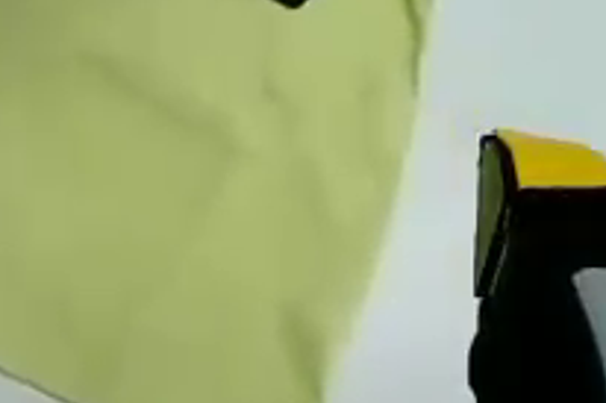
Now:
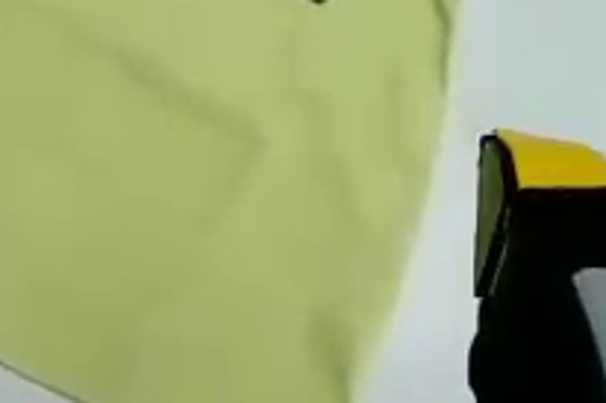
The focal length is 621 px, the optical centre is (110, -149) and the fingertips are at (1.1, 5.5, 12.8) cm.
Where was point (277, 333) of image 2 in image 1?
[254, 333]
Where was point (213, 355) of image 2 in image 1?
[190, 353]
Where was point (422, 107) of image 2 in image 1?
[394, 110]
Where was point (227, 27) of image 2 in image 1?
[204, 33]
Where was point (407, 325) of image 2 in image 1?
[379, 322]
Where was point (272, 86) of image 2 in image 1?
[248, 91]
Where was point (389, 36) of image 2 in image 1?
[363, 42]
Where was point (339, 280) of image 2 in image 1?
[311, 280]
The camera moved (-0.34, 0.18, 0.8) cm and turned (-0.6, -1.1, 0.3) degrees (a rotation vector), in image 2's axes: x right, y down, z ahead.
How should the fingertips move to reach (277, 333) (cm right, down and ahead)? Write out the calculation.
Match in image 1: (254, 333)
Lens distortion: too large to triangulate
Estimated depth ≈ 15.9 cm
Right of the camera ≈ 5.7 cm
Down from the camera ≈ 16.5 cm
Offset = (right, down, depth) − fingertips = (5.7, 16.5, 15.9) − (1.1, 5.5, 12.8) = (4.6, 11.0, 3.1) cm
Between the fingers? no
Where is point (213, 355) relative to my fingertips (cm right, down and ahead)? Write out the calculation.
Match in image 1: (190, 353)
Lens distortion: too large to triangulate
Estimated depth ≈ 15.7 cm
Right of the camera ≈ 3.5 cm
Down from the camera ≈ 17.1 cm
Offset = (right, down, depth) − fingertips = (3.5, 17.1, 15.7) − (1.1, 5.5, 12.8) = (2.4, 11.6, 2.9) cm
Between the fingers? no
